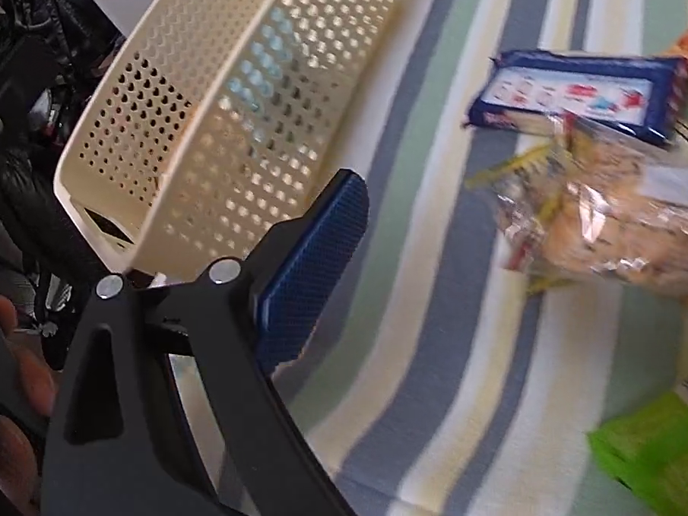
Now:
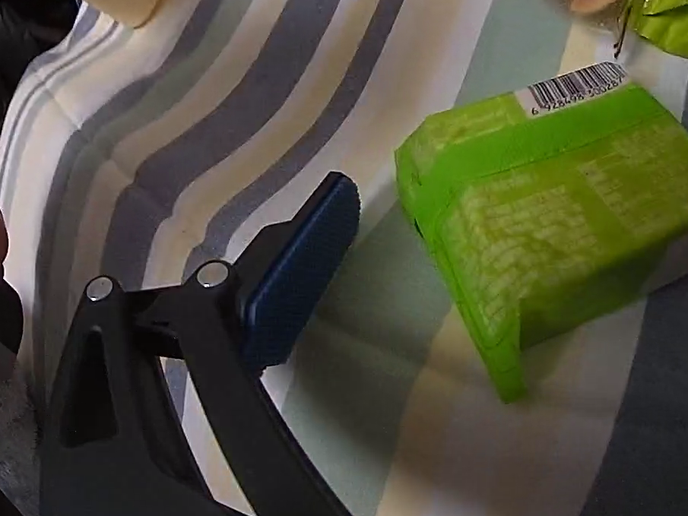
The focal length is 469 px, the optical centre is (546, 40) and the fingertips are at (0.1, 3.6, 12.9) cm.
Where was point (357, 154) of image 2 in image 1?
[543, 430]
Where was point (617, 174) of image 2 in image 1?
out of view
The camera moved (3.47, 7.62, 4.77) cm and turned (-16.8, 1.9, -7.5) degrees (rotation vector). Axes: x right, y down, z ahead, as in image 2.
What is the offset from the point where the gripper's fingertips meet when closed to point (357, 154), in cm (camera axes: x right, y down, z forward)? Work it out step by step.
In image 1: (543, 430)
Lens distortion: noticeable, but triangulation still works here
With the camera's turn undone = (543, 430) rotated by (16.8, -1.9, 7.5) degrees = (495, 236)
Disparity in x = 495 − 357 = 138 px
Pixels from centre = 495 − 546 = -51 px
Depth = (focal length × move right − pixels from centre × move ahead) / disparity = (469 × 3.47 − (-51) × 4.77) / 138 = (1627.43 − (-243.27)) / 138 = 1870.7 / 138 = 13.6 cm
Right of the camera ≈ -5.9 cm
Down from the camera ≈ 3.6 cm
Offset = (right, down, depth) − fingertips = (-5.9, 3.6, 13.6) − (0.1, 3.6, 12.9) = (-6.0, 0.0, 0.7) cm
Between the fingers? no
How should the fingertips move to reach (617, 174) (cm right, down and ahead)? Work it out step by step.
In image 1: out of view, so can't triangulate
Depth by eye ≈ 9.5 cm
Right of the camera = (x − centre x) × depth / focal length = (617 − 546) × 9.5 / 469 = 1.4 cm
Down from the camera = (y − centre y) × depth / focal length = (174 − 40) × 9.5 / 469 = 2.7 cm
Offset = (right, down, depth) − fingertips = (1.4, 2.7, 9.5) − (0.1, 3.6, 12.9) = (1.3, -0.9, -3.4) cm
Between the fingers? maybe
